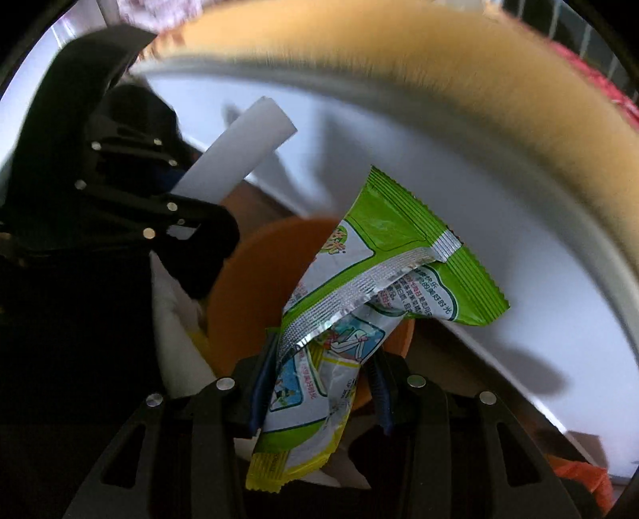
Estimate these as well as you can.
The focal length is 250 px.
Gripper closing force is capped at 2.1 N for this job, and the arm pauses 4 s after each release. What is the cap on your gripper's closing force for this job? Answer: The closing force is capped at 2.1 N.
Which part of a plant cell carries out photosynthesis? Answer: The chloroplast
Range to the orange round bin at pixel 255,287? Answer: Around 357 mm.
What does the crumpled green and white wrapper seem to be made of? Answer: It seems to be made of thin, shiny plastic film.
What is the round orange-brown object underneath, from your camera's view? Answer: The crumpled green and white packet
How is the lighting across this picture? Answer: Uneven, with dark shadows and brighter patches
